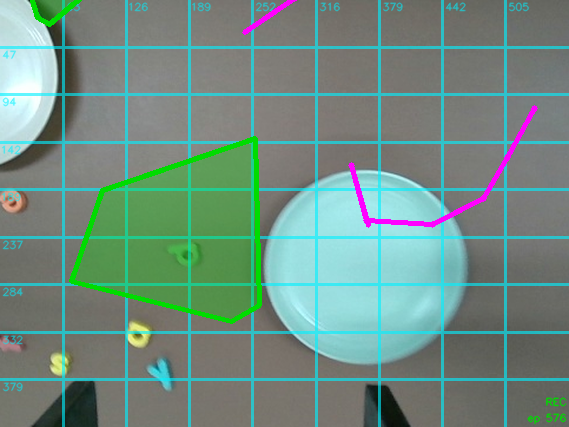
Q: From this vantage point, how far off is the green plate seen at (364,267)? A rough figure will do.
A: 484mm.
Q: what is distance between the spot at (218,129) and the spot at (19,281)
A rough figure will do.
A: 292mm.
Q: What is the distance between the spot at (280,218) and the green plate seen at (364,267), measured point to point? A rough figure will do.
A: 105mm.
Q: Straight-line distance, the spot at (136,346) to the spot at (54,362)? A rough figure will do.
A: 99mm.
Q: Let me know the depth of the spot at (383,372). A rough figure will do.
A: 497mm.
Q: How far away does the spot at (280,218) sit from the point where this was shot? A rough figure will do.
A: 461mm.
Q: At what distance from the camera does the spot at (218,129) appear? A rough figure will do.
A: 482mm.
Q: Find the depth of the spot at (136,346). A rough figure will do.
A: 510mm.
